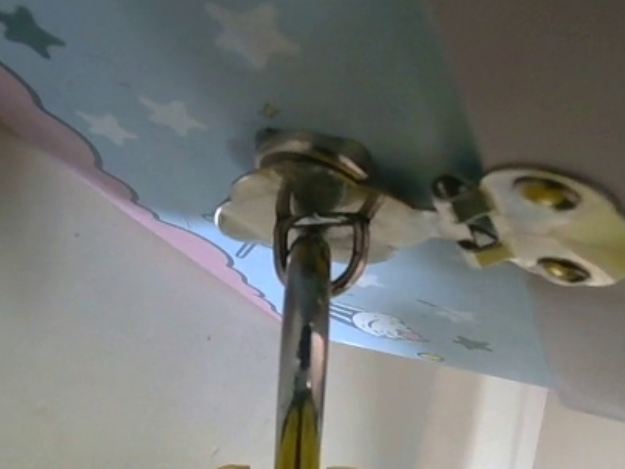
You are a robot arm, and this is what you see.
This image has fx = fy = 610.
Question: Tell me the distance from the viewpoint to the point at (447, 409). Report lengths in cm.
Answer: Roughly 27 cm from the viewpoint.

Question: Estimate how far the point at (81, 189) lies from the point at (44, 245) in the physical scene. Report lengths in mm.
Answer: It comes to 10 mm.

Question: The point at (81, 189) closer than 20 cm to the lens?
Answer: yes

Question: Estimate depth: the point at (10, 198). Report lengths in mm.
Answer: That's 76 mm.

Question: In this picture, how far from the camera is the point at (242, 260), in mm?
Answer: 102 mm from the camera.

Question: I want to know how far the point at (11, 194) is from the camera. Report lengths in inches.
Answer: Roughly 3 in.

